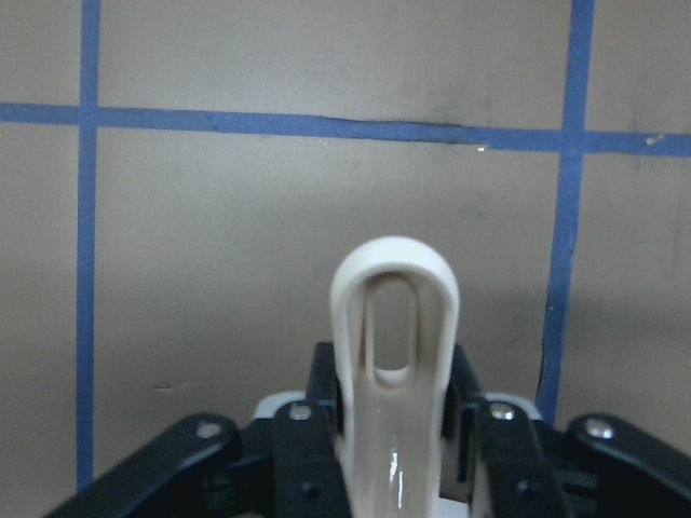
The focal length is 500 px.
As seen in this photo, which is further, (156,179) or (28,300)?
(28,300)

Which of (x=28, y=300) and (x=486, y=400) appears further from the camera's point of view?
(x=28, y=300)

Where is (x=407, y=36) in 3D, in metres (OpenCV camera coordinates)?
(0.028, -0.107, 0.241)

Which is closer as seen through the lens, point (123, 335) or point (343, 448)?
point (343, 448)

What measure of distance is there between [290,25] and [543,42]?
0.400ft

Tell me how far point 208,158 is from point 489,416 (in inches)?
8.02

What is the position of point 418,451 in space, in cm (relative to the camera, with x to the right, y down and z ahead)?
(2.0, 5.8, 15.0)

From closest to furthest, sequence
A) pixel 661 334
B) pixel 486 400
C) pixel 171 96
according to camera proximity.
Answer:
pixel 486 400 < pixel 661 334 < pixel 171 96

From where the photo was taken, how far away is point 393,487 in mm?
157

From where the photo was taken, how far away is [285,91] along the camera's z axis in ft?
0.823

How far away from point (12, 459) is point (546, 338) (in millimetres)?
301

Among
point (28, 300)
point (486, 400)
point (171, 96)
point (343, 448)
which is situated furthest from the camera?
point (28, 300)

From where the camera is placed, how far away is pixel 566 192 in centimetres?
23.6

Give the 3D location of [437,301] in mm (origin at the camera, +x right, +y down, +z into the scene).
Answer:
(23, 11, 130)

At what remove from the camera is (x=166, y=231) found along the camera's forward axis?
0.865 feet

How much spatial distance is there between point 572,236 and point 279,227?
14.3 centimetres

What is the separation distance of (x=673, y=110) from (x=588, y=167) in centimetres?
4.4

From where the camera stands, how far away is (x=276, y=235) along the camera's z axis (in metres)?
0.256

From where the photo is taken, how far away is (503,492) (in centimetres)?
8.0

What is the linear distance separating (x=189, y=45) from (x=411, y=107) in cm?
11.9

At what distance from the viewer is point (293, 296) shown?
25.9 cm

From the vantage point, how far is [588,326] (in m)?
0.239

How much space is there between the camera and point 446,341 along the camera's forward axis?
127mm
